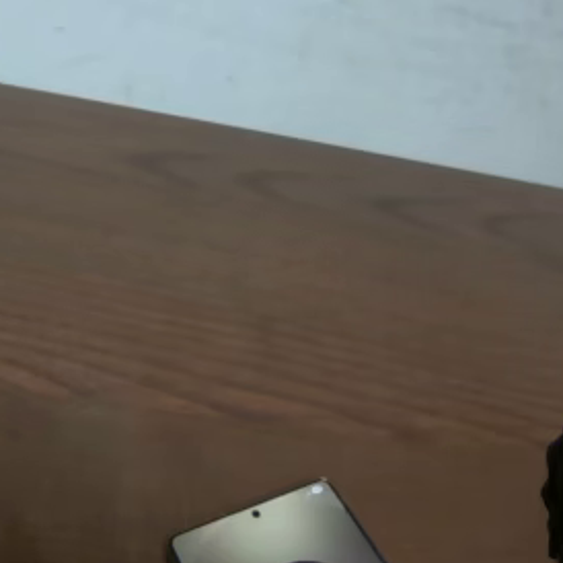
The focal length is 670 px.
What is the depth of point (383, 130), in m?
0.639
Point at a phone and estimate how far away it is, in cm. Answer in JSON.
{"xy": [288, 545], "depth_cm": 26.3}
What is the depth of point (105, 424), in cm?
30.9
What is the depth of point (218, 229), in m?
0.472
